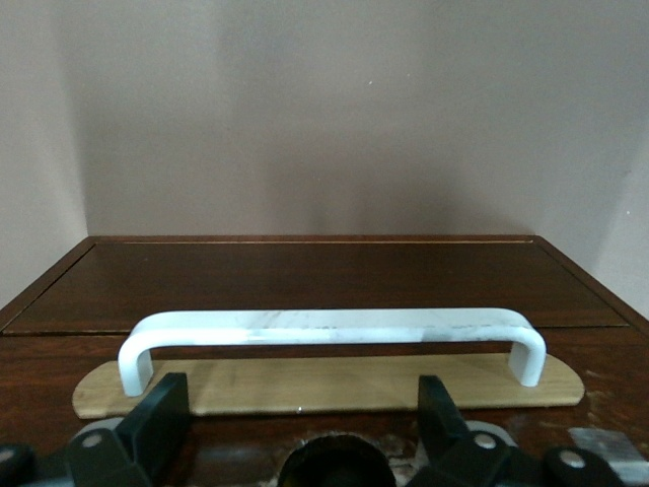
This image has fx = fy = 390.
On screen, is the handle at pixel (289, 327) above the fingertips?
Yes.
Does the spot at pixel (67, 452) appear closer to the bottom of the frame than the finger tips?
Yes.
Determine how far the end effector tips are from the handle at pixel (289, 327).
4.0 centimetres.
